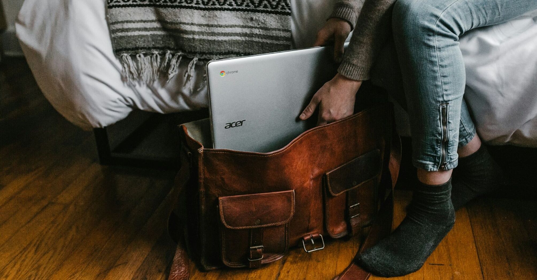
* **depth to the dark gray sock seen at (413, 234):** 1.23 metres
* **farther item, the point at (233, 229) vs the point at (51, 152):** the point at (51, 152)
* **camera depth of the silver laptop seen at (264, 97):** 1.18 metres
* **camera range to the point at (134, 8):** 1.33 metres
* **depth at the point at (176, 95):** 1.38 metres
